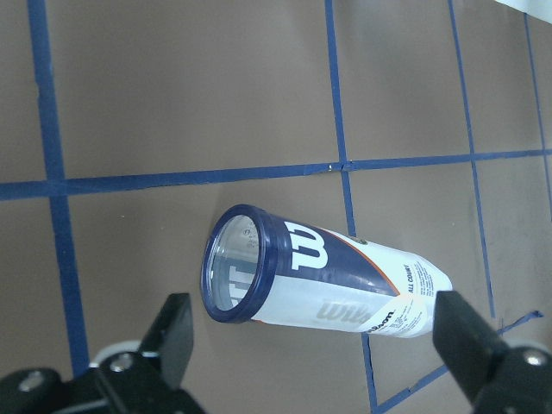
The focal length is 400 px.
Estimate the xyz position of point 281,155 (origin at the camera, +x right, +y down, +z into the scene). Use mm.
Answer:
(-1, -42, 345)

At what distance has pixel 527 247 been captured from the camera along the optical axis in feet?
1.987

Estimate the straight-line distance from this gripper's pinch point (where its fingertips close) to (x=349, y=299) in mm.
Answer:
123

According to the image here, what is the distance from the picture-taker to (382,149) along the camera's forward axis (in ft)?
1.392

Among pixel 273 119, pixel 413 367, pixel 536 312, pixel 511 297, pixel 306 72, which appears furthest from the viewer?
pixel 536 312

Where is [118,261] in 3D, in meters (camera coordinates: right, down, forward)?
(-0.106, 0.036, 0.259)

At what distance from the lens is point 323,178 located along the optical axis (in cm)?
37.2

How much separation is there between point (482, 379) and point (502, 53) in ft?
2.087

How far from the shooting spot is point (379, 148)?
422 mm

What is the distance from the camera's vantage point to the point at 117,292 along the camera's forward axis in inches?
10.13

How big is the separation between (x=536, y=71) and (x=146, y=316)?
28.69 inches

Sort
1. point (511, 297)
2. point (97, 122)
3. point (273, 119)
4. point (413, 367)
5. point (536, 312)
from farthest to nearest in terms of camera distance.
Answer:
point (536, 312) > point (511, 297) > point (413, 367) > point (273, 119) > point (97, 122)

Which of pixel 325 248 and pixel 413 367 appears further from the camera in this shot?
pixel 413 367

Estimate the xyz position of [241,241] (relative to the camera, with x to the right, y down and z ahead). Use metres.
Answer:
(-0.028, 0.025, 0.278)

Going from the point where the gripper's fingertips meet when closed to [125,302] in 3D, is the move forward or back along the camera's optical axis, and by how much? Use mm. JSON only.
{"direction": "forward", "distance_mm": 101}

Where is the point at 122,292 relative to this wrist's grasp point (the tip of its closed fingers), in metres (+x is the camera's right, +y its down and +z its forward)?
(-0.114, 0.018, 0.100)

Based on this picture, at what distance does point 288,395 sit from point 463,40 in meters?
0.495

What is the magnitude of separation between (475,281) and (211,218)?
1.231 ft

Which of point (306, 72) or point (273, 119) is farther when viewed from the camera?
point (306, 72)

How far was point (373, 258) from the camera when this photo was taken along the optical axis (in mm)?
297

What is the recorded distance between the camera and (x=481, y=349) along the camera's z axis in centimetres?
10.8

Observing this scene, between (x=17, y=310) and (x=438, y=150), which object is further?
(x=438, y=150)

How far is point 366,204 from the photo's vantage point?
0.402m

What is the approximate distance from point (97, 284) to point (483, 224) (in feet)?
1.558

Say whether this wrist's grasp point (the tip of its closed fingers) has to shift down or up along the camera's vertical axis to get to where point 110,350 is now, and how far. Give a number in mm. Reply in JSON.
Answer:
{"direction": "down", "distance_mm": 47}

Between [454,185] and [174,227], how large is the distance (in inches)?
14.25

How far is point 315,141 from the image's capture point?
1.210 ft
